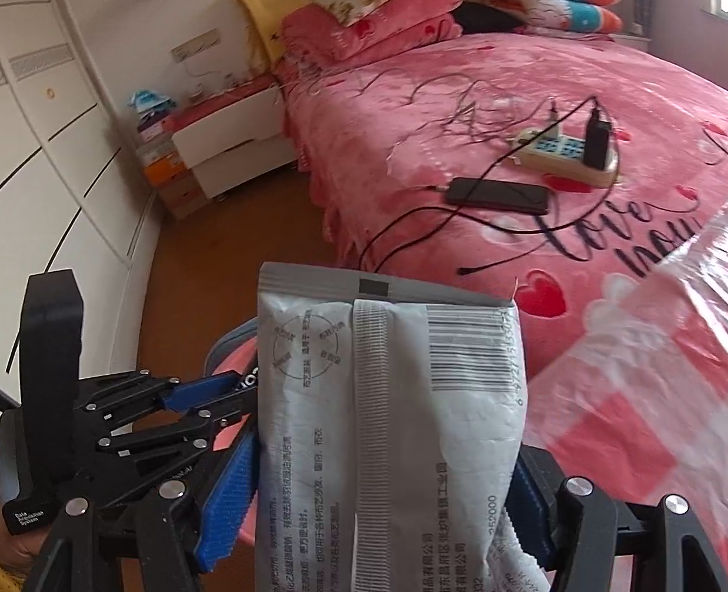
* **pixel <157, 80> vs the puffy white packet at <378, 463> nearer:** puffy white packet at <378, 463>
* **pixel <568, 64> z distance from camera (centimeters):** 85
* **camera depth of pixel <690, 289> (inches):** 7
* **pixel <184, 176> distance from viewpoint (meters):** 1.54
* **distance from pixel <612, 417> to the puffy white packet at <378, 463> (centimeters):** 14
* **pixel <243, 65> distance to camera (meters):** 1.53
